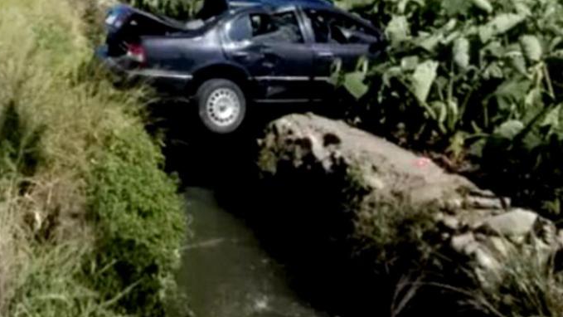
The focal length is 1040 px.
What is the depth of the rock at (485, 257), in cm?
687.9
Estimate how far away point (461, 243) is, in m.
7.383
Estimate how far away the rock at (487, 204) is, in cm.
796.5
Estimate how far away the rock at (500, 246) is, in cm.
692.6
